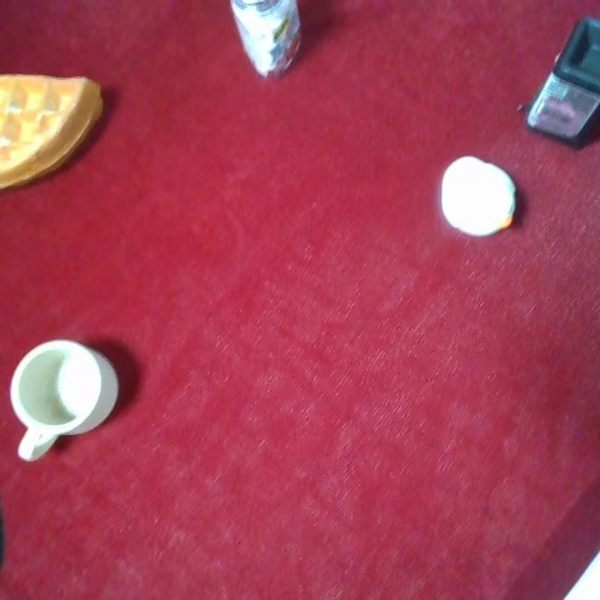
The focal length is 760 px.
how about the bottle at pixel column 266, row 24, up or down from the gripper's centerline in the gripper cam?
up
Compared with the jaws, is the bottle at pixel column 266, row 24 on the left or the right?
left
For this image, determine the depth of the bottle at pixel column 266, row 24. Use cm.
46.2
